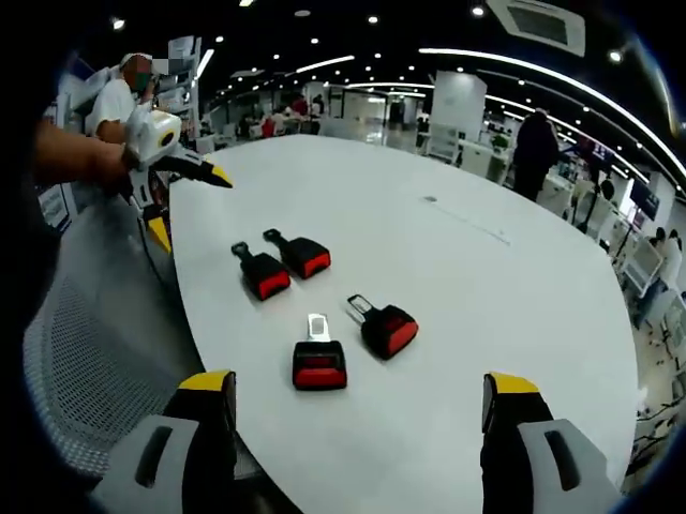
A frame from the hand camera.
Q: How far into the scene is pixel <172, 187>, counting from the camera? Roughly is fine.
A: 72 cm or so.
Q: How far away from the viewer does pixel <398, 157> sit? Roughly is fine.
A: Estimated at 100 cm.
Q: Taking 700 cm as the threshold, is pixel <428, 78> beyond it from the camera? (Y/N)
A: N
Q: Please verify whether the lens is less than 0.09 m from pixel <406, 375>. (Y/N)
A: N
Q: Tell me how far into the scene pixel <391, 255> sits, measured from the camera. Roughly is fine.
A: Approximately 37 cm.
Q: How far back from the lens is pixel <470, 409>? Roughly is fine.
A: That's 18 cm.
